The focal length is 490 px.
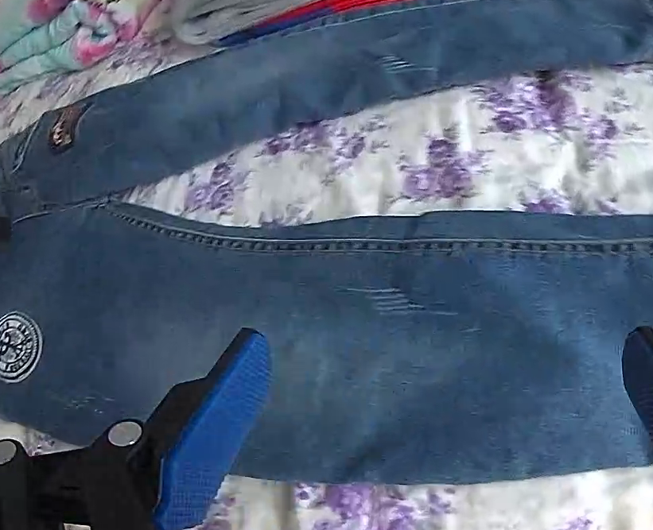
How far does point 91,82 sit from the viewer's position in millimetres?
475

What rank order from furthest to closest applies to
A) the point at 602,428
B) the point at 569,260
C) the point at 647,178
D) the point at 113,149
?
the point at 113,149 > the point at 647,178 > the point at 569,260 > the point at 602,428

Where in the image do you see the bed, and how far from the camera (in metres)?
(526,152), 0.258 metres

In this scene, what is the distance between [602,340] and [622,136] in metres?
0.136

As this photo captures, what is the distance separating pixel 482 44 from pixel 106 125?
0.305 metres

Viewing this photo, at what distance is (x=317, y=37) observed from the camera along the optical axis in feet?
1.115

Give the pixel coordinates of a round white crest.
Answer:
(14, 347)

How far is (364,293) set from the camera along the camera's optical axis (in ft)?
0.753

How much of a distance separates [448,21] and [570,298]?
0.220 meters

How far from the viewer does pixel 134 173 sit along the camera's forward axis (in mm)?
350

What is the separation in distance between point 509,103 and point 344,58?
0.119 meters

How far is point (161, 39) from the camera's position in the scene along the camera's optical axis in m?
0.485

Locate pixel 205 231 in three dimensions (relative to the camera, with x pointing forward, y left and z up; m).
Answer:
(0.293, 0.074, 0.018)

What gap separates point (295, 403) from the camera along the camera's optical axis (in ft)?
0.710

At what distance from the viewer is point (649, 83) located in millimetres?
249

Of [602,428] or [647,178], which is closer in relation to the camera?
[602,428]

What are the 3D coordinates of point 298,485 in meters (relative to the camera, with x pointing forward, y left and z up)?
(0.207, 0.017, -0.099)

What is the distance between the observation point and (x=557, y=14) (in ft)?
0.934

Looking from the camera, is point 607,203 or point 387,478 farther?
point 607,203
